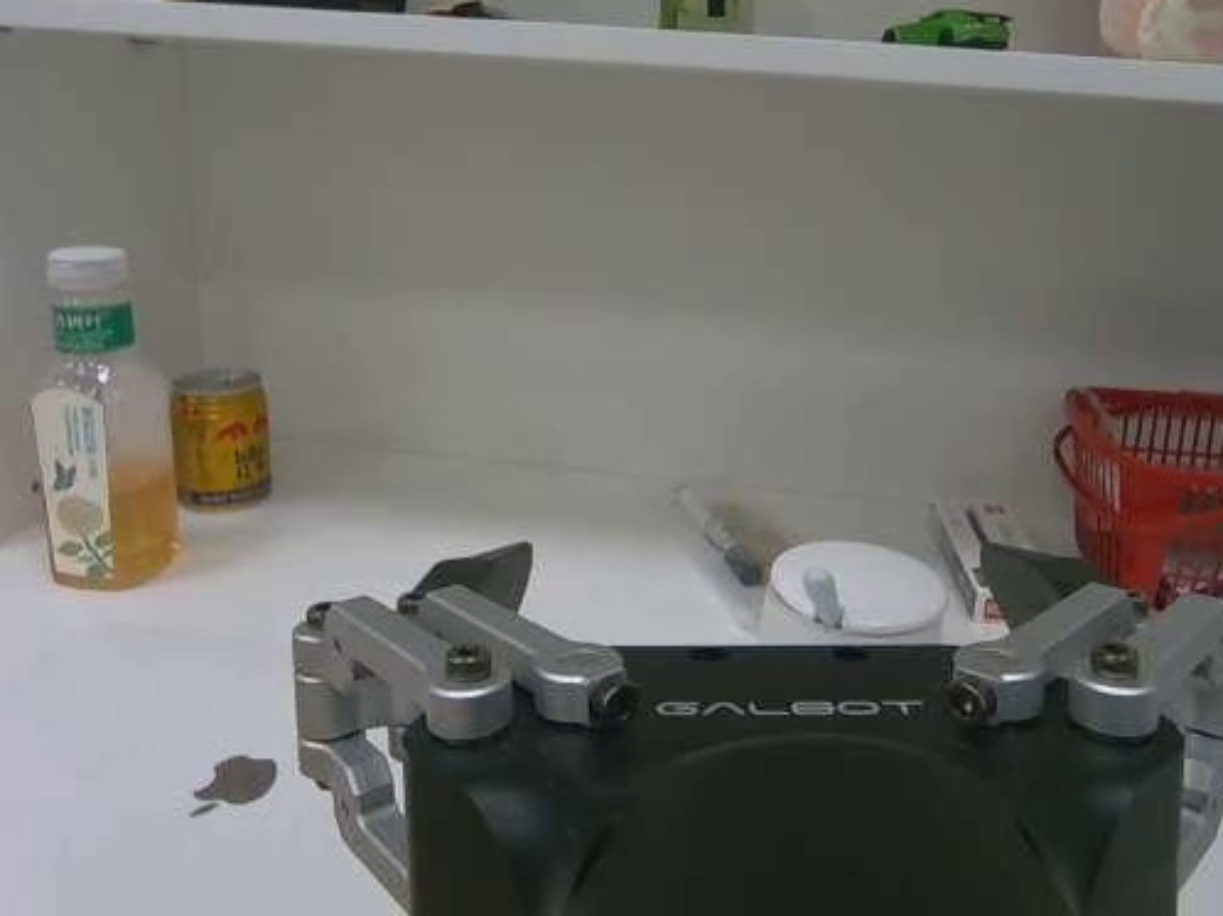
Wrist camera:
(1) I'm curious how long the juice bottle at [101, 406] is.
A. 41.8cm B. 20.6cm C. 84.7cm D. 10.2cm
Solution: B. 20.6cm
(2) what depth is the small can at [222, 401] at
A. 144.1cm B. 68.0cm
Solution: B. 68.0cm
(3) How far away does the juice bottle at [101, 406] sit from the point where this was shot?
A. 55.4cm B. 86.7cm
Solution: A. 55.4cm
